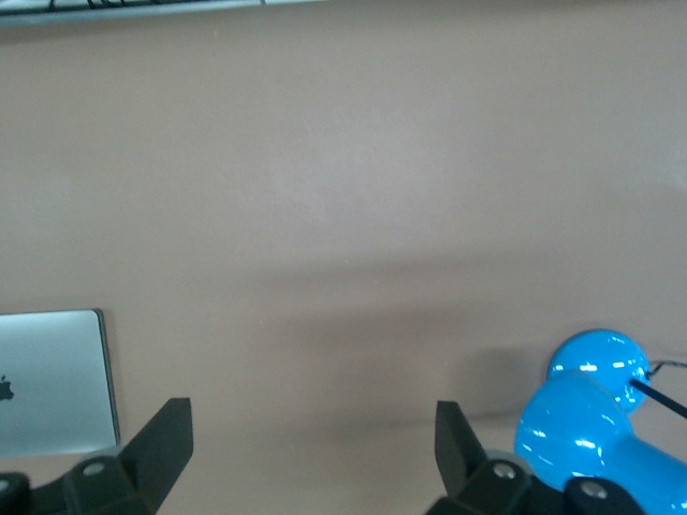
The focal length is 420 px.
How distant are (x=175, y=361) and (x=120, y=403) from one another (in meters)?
0.11

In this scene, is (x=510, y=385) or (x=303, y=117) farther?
(x=510, y=385)

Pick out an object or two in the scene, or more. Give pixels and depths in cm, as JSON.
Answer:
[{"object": "blue desk lamp", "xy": [590, 425], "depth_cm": 36.0}]

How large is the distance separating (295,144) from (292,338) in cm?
26.9

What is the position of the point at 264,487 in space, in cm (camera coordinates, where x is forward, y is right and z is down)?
(61.5, -12.2, 34.1)

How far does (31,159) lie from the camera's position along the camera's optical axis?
56.9 cm

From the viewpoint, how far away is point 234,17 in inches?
21.38

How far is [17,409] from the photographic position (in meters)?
0.60

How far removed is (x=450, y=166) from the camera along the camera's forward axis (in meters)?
0.56

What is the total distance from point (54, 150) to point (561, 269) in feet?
2.36

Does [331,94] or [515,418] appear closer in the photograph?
[331,94]

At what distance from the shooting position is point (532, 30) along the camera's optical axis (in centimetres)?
53.8

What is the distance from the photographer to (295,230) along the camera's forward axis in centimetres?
57.3

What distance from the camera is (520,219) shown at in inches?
22.28

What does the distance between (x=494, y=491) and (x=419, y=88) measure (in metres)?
0.54

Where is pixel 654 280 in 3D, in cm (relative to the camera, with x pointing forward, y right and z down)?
(57.2, 42.8, 3.0)

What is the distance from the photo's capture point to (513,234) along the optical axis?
22.38 inches

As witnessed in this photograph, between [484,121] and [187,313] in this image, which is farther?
[187,313]
